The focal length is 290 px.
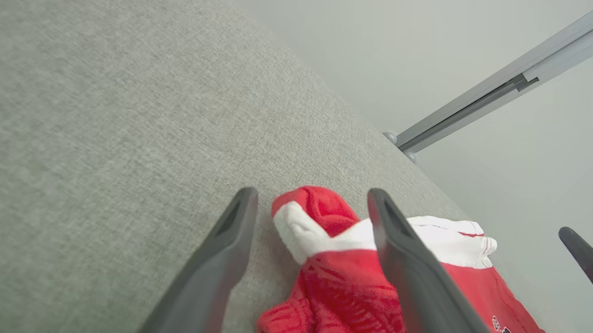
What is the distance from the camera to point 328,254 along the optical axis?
0.112 meters

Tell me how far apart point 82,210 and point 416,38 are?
541 millimetres

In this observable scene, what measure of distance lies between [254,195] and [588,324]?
1402mm

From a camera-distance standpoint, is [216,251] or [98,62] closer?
[216,251]

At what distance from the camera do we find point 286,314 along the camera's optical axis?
4.49 inches

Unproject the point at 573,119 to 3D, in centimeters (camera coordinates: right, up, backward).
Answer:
(52.6, 9.1, -49.9)

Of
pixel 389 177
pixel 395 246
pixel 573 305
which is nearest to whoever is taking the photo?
pixel 395 246

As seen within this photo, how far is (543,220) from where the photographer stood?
66.7 centimetres

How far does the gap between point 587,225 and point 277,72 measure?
86.0cm

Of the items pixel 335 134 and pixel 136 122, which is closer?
pixel 136 122

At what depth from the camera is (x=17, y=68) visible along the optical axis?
0.123 metres

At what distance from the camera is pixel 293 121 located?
218 millimetres

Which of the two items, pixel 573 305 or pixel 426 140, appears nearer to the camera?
pixel 426 140

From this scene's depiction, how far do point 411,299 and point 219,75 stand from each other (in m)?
0.176

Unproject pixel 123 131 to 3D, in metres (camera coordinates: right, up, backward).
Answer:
(-0.076, 0.016, -0.136)

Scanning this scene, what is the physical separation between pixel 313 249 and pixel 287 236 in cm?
1.4

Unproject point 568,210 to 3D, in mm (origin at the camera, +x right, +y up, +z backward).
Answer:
(652, -105, -627)

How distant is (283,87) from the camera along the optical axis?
0.237 m

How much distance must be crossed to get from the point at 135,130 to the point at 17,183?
0.156 feet

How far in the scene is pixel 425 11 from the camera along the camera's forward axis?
0.468 metres

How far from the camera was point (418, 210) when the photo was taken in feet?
0.887

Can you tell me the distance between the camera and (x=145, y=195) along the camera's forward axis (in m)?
0.126

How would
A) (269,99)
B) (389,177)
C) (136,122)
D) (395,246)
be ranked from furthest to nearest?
(389,177)
(269,99)
(136,122)
(395,246)
